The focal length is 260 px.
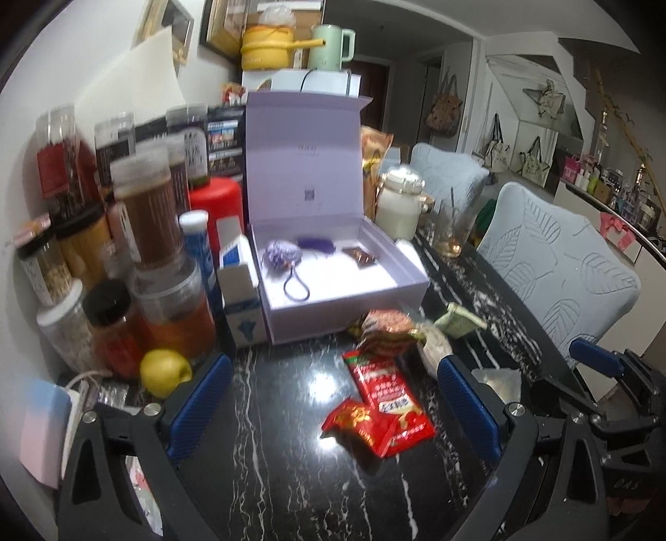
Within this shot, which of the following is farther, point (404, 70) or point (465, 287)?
point (404, 70)

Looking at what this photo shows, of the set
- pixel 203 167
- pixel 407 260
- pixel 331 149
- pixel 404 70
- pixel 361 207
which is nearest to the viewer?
pixel 203 167

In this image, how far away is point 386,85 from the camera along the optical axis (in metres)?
2.961

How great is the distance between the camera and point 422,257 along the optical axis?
50.5 cm

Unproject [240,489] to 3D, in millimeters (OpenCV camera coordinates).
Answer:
(-81, 185, 160)

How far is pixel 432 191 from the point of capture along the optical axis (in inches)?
33.04

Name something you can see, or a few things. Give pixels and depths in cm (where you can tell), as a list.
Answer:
- cord (287, 287)
- open lilac box (400, 298): 33.7 cm
- small blue-white carton (239, 291): 24.4 cm
- yellow lemon (164, 373): 19.8 cm

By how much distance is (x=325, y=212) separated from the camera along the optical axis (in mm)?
469

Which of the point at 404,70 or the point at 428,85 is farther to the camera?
the point at 404,70

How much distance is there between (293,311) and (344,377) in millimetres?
95

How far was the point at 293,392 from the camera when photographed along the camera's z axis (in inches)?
9.98

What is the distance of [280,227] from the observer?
450mm

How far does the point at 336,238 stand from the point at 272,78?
856 millimetres

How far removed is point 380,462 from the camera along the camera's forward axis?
0.197 metres

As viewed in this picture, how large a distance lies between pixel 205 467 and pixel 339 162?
50.4 centimetres

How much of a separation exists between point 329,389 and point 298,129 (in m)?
0.424

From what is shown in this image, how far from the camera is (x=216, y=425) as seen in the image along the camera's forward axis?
8.17 inches

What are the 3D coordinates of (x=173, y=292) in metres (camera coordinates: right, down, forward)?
(-0.148, 0.010, 0.206)
